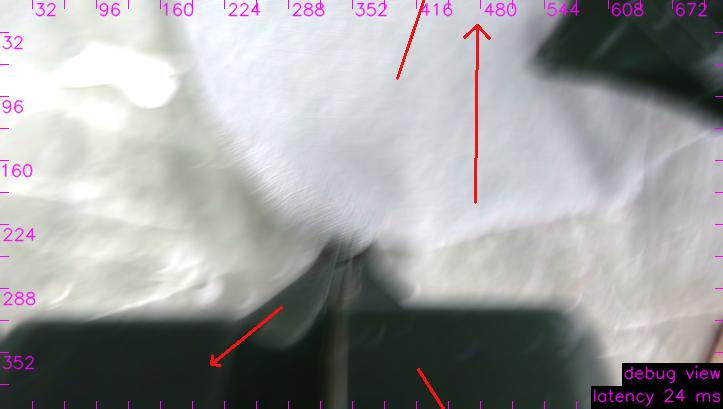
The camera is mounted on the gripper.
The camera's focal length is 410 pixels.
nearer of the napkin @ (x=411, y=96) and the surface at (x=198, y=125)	The surface at (x=198, y=125).
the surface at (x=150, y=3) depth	0.138m.
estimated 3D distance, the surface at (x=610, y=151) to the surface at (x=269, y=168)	0.204m.
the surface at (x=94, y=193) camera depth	0.137m.
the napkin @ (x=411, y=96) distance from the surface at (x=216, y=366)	0.166m.
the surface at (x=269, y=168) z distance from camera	0.144m.
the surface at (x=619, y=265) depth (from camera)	0.284m.
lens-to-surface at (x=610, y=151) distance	0.240m.
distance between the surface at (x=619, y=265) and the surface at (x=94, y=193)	0.311m.
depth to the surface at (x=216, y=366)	0.032m.
